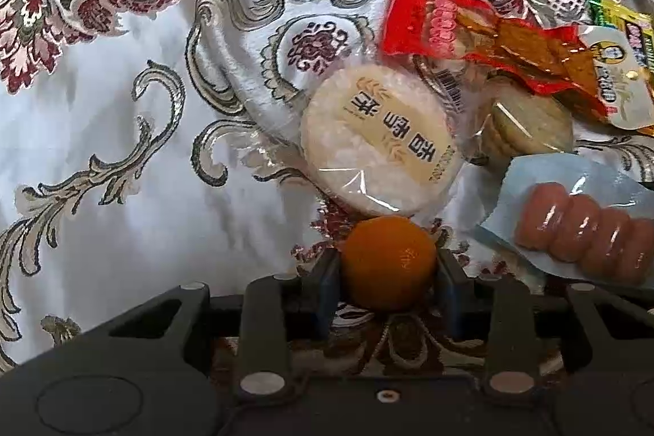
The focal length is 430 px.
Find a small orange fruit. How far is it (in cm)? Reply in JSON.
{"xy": [388, 255], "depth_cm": 14.0}
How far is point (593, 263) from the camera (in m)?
0.153
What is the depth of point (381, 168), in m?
0.177
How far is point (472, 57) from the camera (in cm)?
21.7
